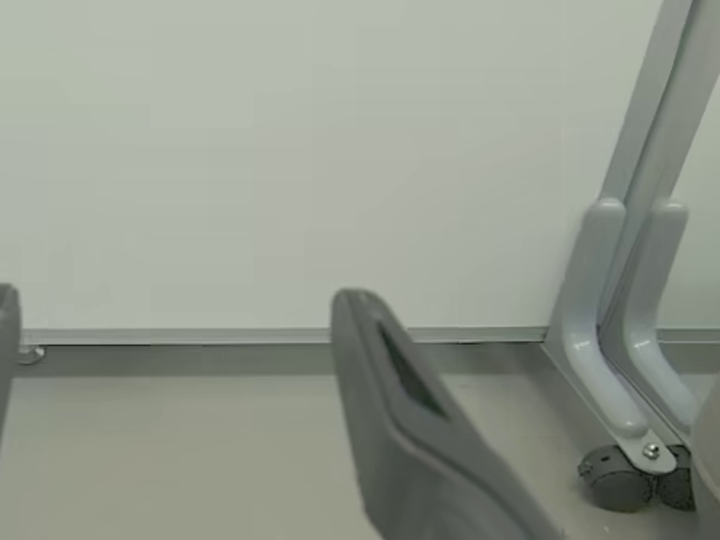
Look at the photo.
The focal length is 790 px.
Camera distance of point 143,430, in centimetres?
about 79.3 centimetres
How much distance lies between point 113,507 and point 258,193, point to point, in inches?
about 12.9 inches
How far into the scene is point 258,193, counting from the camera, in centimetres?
about 76.4 centimetres
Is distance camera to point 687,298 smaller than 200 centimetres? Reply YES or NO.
YES
